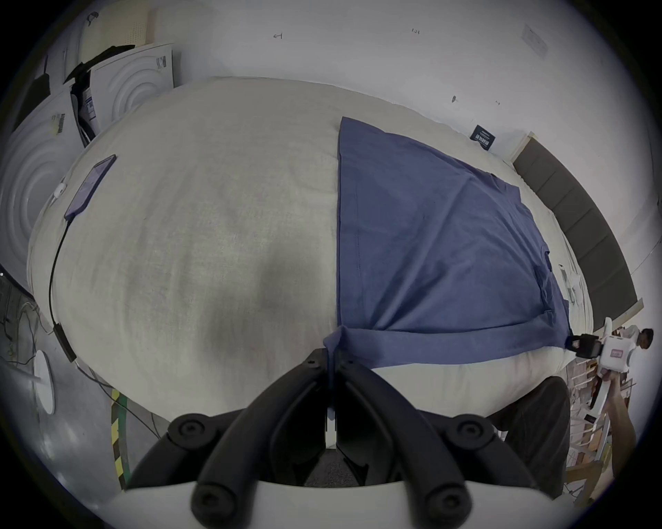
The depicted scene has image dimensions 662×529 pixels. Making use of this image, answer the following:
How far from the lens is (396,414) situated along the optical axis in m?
0.049

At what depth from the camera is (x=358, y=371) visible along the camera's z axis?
0.250 ft

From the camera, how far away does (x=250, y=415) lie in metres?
0.047

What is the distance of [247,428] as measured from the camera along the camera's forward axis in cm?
4.2
